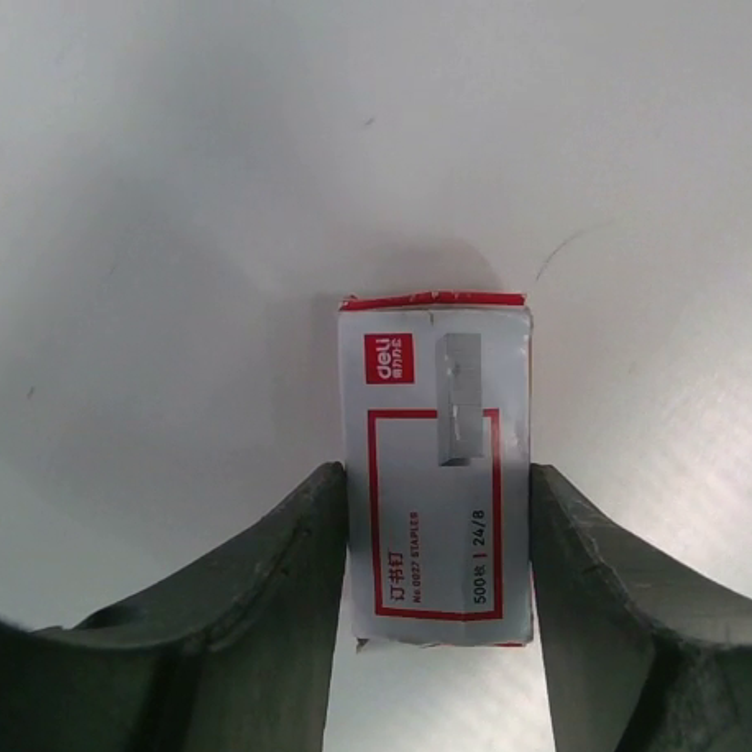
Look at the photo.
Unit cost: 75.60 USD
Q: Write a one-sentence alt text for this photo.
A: Two dark gripper fingers sit on either side of a small white and red box on a pale, smooth surface.
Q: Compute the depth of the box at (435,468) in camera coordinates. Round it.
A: 5 inches
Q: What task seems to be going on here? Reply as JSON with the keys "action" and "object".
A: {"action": "gripping or about to grip", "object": "small carton"}
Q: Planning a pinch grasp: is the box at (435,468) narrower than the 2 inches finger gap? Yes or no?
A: Yes
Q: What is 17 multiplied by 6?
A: 102
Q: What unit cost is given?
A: 75.60 USD
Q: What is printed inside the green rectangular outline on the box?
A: The rectangular outline on the box is red, not green, and the printing inside it includes "No.0027 STAPLES" and "24/8".
